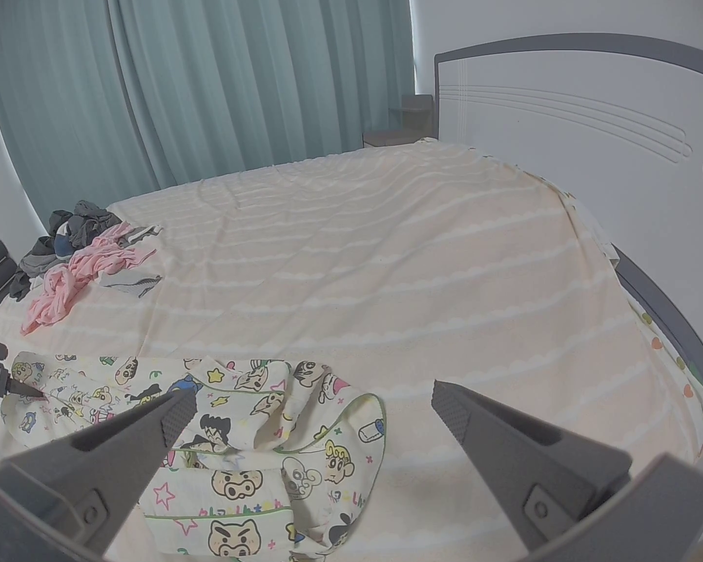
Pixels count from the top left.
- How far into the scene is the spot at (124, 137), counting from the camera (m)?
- 1.072 m, roughly.
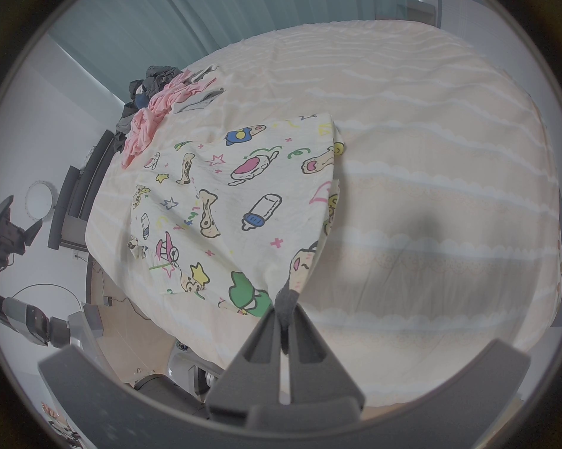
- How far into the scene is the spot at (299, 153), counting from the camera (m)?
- 0.137 m, roughly.
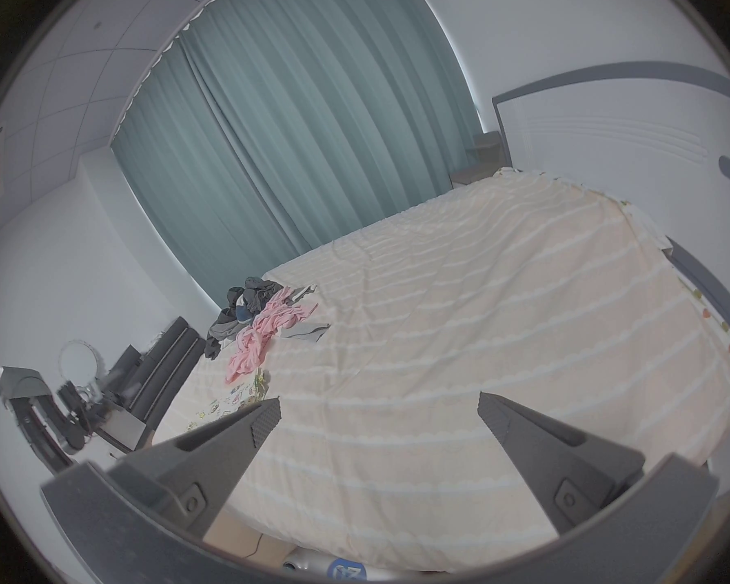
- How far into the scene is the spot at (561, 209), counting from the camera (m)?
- 0.391 m, roughly.
